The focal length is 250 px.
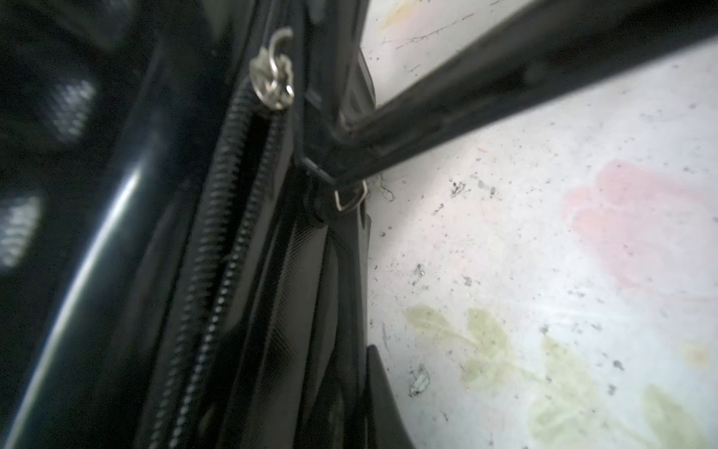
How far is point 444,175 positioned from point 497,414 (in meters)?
0.122

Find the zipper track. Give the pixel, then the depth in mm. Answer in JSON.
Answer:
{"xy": [217, 240], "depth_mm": 61}

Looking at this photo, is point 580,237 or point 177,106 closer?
point 177,106

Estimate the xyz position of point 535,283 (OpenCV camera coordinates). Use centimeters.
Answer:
(9.2, 3.1, 12.8)

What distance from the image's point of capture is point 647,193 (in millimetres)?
120

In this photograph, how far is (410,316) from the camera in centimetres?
14.8

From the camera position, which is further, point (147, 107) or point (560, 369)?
point (560, 369)

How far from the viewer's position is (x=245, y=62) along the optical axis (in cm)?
6.9

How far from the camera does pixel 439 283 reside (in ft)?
0.481

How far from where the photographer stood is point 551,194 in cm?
13.6

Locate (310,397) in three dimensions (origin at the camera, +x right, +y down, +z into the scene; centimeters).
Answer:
(-1.5, 5.7, 8.6)

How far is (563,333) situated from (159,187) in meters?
0.166

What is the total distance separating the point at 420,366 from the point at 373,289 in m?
0.048

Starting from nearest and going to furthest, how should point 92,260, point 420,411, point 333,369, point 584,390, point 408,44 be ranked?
point 92,260, point 333,369, point 584,390, point 420,411, point 408,44

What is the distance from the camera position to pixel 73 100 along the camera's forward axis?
2.38 inches

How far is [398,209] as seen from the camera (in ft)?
0.561

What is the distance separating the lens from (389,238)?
0.550 ft

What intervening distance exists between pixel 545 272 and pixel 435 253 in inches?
2.14
